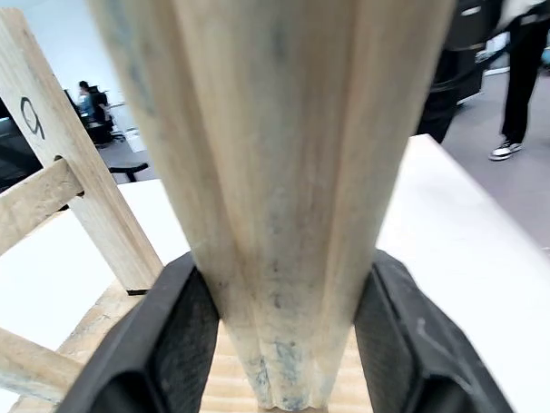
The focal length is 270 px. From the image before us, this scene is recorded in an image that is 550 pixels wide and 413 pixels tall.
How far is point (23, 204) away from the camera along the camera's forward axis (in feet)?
0.476

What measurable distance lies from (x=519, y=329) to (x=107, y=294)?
0.327m

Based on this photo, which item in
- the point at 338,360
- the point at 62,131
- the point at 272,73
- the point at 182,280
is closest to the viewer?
the point at 272,73

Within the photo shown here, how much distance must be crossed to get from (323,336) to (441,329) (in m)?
0.037

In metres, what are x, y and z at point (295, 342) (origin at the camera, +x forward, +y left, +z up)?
(0.083, -0.006, -0.042)

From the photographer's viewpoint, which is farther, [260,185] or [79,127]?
[79,127]

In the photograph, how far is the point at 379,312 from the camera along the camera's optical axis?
0.062m

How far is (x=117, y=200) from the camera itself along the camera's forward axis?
203 mm

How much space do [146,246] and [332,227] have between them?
19.7 cm

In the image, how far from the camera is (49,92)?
0.520ft

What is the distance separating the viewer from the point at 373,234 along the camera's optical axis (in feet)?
0.199

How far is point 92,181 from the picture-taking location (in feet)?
0.617

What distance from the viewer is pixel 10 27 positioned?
5.43 inches

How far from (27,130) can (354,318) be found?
216mm

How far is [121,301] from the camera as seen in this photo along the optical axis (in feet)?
0.763

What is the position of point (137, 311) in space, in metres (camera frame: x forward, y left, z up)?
(0.059, 0.030, -0.023)

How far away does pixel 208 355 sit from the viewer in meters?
0.075

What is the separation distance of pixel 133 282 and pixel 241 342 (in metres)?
0.166

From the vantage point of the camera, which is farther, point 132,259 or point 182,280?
point 132,259

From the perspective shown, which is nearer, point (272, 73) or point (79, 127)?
point (272, 73)

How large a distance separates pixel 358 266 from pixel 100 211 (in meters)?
0.197

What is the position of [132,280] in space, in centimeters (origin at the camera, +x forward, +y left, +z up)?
(21.7, 11.3, -5.9)

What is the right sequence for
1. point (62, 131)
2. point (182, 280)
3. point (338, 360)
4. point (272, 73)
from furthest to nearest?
1. point (62, 131)
2. point (338, 360)
3. point (182, 280)
4. point (272, 73)
